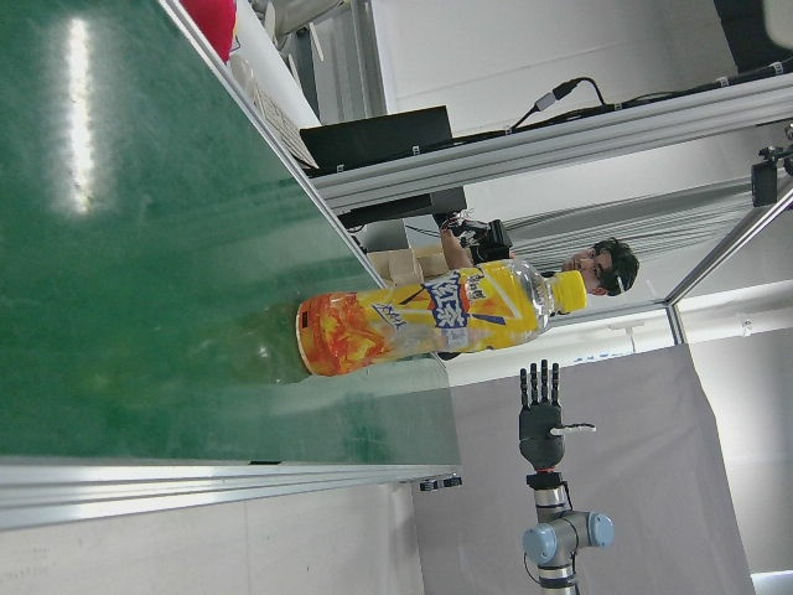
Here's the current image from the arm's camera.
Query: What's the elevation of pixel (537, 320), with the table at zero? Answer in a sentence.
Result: Its height is 180 mm.
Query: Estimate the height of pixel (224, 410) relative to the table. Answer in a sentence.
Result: It's 0 mm up.
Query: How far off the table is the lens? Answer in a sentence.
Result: It's 143 mm up.
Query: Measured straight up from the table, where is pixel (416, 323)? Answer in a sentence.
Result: Its height is 93 mm.
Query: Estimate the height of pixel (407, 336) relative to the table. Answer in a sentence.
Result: Its height is 84 mm.
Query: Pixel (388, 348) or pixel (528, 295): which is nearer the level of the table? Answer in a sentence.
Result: It's pixel (388, 348).
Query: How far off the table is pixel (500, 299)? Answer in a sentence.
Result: Its height is 156 mm.
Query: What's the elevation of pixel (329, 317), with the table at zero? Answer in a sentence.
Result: It's 29 mm up.
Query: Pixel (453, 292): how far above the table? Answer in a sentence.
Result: Its height is 124 mm.
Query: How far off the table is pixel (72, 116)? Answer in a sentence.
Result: Its height is 0 mm.
